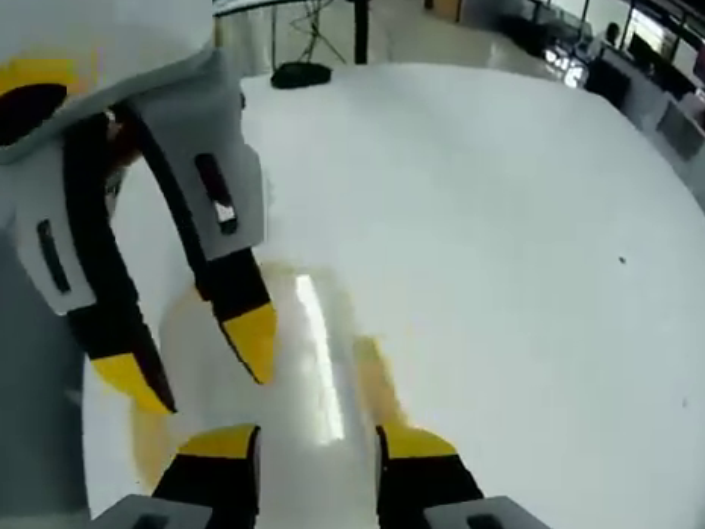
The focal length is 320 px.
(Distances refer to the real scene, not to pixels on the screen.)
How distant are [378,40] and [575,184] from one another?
9.503ft

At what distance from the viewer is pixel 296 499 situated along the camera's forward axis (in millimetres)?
168

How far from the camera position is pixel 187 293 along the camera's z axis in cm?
24.7

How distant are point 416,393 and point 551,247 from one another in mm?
217

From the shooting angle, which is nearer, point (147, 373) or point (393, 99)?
point (147, 373)

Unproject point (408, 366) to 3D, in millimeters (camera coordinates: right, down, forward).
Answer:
(42, 73, 225)

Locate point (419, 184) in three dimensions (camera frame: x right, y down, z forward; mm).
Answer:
(72, -85, 333)

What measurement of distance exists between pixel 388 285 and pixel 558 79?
396.3 centimetres

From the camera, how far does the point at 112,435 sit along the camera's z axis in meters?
0.173

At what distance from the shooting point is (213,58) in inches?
2.73

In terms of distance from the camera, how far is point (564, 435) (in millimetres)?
194

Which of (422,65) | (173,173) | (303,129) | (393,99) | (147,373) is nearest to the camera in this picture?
(173,173)

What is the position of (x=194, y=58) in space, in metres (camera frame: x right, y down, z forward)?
(-0.037, -0.053, 0.062)

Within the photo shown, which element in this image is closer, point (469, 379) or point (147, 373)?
point (147, 373)

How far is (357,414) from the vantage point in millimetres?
204

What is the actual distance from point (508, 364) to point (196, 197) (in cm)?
24.4

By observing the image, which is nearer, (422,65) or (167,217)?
(167,217)

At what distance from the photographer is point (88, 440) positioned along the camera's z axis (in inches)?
6.53

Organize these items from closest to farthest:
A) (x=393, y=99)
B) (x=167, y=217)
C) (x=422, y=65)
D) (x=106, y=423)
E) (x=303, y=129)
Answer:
(x=106, y=423)
(x=167, y=217)
(x=303, y=129)
(x=393, y=99)
(x=422, y=65)

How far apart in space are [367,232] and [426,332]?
0.345 ft

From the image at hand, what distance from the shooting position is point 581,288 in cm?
27.2

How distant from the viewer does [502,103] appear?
481mm

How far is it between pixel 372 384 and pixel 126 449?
7.74 inches
